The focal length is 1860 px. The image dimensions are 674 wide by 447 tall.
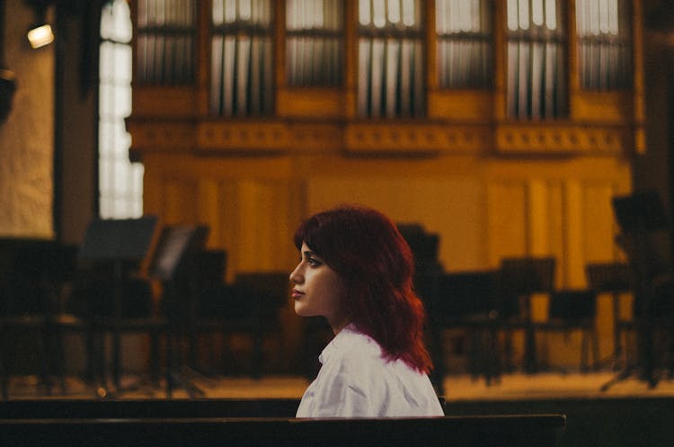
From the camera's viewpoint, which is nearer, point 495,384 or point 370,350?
point 370,350

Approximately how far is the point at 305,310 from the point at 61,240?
49.9 feet

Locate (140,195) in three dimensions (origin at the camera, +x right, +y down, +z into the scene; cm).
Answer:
(-208, -29, 1968)

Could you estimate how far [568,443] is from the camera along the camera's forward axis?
28.3 ft

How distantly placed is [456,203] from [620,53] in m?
2.42

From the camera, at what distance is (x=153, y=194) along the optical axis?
17.7 meters

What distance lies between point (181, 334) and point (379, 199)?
4.60 meters

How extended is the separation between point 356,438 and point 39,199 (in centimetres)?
1403

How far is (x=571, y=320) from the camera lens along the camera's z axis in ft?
52.8

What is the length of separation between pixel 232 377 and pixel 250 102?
10.3 ft

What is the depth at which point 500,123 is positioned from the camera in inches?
724

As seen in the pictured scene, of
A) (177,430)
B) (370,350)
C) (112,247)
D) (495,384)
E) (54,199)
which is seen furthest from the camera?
(54,199)

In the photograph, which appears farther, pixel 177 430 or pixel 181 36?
pixel 181 36

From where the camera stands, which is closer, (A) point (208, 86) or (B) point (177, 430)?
(B) point (177, 430)

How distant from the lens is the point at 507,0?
18658 mm

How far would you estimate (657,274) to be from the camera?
12085 mm

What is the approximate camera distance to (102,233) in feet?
35.9

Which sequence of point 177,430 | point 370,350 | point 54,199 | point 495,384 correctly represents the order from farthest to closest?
point 54,199, point 495,384, point 370,350, point 177,430

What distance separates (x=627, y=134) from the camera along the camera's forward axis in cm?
1880

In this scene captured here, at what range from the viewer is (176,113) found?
17824 millimetres

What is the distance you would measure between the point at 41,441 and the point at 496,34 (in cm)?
1646

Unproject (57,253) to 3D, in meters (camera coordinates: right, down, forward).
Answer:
(-1.90, 0.20, 12.63)

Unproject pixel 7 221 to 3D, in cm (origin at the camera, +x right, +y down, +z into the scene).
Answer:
(-267, -1, 1510)
